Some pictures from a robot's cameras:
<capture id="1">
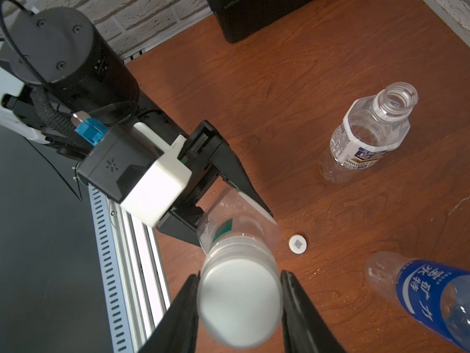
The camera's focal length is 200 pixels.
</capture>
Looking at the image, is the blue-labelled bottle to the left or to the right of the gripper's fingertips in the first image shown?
right
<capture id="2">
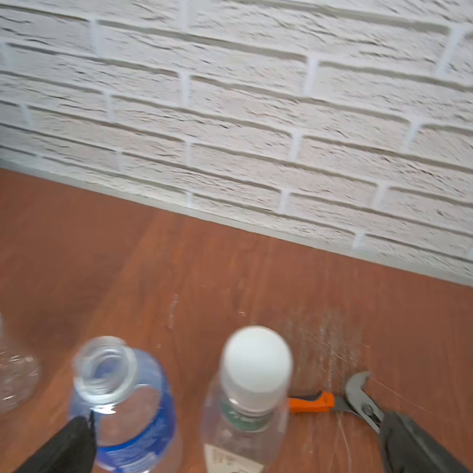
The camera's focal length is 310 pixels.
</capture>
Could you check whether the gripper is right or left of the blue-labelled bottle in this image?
right
